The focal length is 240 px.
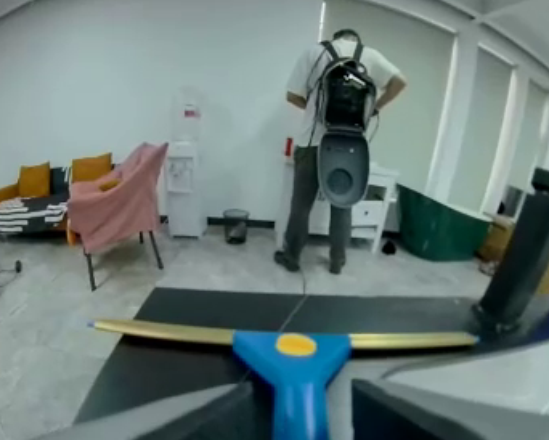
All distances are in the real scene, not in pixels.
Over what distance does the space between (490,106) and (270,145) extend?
2.808 m

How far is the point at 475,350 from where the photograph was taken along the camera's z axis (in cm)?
16.6

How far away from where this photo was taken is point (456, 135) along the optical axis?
2358 millimetres

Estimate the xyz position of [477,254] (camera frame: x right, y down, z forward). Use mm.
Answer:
(2418, 323, 2325)

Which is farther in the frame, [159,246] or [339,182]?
[159,246]

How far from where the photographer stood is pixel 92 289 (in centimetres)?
138.0

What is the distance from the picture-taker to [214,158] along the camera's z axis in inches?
95.52

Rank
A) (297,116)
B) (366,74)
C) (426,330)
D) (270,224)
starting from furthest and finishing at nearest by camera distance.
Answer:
1. (270,224)
2. (297,116)
3. (366,74)
4. (426,330)

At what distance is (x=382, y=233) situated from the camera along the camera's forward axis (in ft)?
8.629

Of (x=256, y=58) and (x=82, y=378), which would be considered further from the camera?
(x=256, y=58)

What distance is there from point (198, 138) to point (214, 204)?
700 mm

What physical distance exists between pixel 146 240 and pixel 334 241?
66.99 inches

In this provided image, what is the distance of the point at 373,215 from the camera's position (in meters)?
2.119

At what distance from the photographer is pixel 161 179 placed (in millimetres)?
2311

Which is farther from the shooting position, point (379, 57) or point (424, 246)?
point (424, 246)

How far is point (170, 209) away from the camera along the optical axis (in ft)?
7.166

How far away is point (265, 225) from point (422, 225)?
161.2 centimetres

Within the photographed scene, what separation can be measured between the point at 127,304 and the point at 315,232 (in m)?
1.653

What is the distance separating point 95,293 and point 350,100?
6.431 feet

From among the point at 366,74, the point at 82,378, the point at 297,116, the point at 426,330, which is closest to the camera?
the point at 426,330

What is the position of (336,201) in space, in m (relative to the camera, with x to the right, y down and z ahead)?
(0.358, -0.113, 1.396)

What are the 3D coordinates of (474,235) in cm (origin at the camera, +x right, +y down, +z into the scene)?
(211.9, 8.3, 211.5)

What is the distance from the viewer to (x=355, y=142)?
138.3cm
